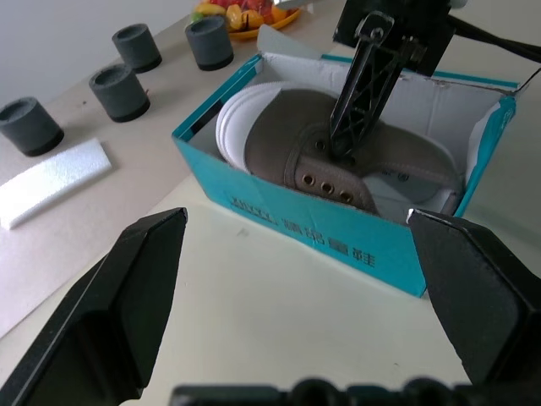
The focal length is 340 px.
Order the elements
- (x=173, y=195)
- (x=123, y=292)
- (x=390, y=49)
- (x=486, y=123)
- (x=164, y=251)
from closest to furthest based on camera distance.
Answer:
(x=123, y=292) → (x=164, y=251) → (x=390, y=49) → (x=486, y=123) → (x=173, y=195)

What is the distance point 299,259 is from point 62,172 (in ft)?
1.115

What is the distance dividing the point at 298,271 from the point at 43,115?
42.5 centimetres

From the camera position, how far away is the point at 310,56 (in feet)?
1.109

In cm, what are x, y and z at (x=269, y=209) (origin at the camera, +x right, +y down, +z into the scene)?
(-0.1, 0.5, 28.0)

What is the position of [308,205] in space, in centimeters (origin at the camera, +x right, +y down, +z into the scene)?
(2.7, 0.2, 23.5)

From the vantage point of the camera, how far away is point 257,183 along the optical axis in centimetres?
25.4

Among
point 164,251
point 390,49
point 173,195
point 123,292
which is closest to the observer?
point 123,292

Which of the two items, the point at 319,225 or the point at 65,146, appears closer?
the point at 319,225

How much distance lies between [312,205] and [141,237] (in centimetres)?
16.7

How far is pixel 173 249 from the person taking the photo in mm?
92

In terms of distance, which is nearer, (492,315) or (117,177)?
(492,315)

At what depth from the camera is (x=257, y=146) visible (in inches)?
10.14

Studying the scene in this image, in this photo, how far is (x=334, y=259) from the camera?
279 mm

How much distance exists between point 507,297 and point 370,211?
0.171 meters

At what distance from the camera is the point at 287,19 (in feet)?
1.874

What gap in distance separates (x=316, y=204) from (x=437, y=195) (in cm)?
9.9

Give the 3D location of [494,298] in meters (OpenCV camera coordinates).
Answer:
(0.045, 0.019, 0.066)

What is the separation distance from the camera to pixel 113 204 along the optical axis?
1.274 ft

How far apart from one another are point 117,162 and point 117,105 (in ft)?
0.314

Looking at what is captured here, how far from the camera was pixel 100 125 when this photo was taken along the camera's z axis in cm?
50.5

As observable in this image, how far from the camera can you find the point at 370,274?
0.260 metres

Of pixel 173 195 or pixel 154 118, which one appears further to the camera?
pixel 154 118
